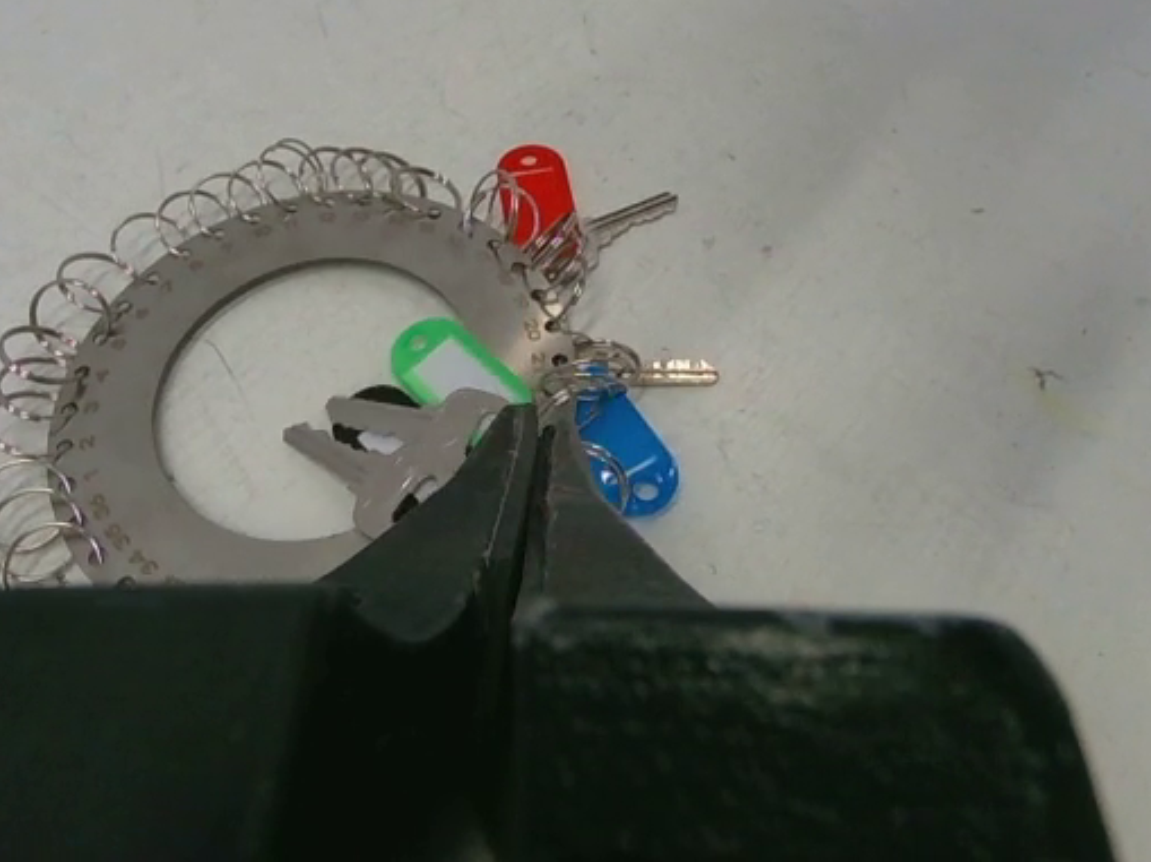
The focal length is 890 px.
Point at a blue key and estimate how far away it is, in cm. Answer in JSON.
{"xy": [609, 421], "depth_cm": 23.3}
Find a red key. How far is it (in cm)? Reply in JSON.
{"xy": [534, 164], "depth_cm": 28.8}
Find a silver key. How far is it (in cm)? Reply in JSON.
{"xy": [433, 435], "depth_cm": 23.0}
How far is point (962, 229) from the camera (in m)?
0.278
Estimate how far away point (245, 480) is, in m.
0.230
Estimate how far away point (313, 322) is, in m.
0.257
